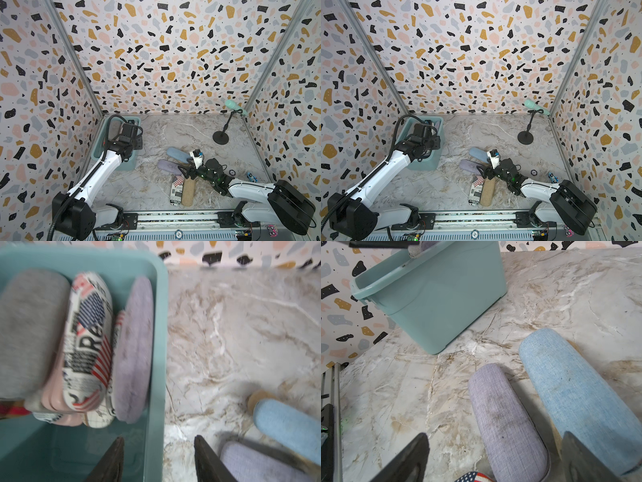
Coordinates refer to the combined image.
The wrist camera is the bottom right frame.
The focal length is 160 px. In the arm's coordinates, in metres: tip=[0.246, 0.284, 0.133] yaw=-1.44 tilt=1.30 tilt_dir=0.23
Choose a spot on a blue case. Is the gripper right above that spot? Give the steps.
Blue case: pixel (579, 395)
Where the gripper would land: (525, 475)
Gap right in the image ~ 0.063 m
Gap up in the image ~ 0.046 m
Image right, in the arm's axes = (cos(yaw), sin(yaw)) = (cos(-1.44), sin(-1.44)) = (0.130, -0.991)
Image up, in the arm's axes = (-sin(yaw), cos(yaw)) = (0.991, 0.130)
Move = gap right * image right + gap up * image up = 0.063 * (0.130, -0.991) + 0.046 * (0.991, 0.130) = (0.054, -0.056) m
Target = tip + move = (0.246, 0.284) + (0.054, -0.056) = (0.300, 0.228) m
Distance to move = sqrt(0.054**2 + (-0.056)**2) = 0.078 m
Lined up (within 0.02 m)? 0.078 >= 0.02, so no
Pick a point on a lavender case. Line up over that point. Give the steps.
Lavender case: pixel (506, 425)
Where the gripper would land: (525, 475)
Gap right in the image ~ -0.015 m
Gap up in the image ~ 0.042 m
Image right, in the arm's axes = (cos(yaw), sin(yaw)) = (cos(-1.44), sin(-1.44)) = (0.130, -0.991)
Image up, in the arm's axes = (-sin(yaw), cos(yaw)) = (0.991, 0.130)
Move = gap right * image right + gap up * image up = -0.015 * (0.130, -0.991) + 0.042 * (0.991, 0.130) = (0.040, 0.020) m
Target = tip + move = (0.246, 0.284) + (0.040, 0.020) = (0.286, 0.304) m
Distance to move = sqrt(0.040**2 + 0.020**2) = 0.045 m
Lined up before moving (within 0.02 m)? 0.045 >= 0.02, so no
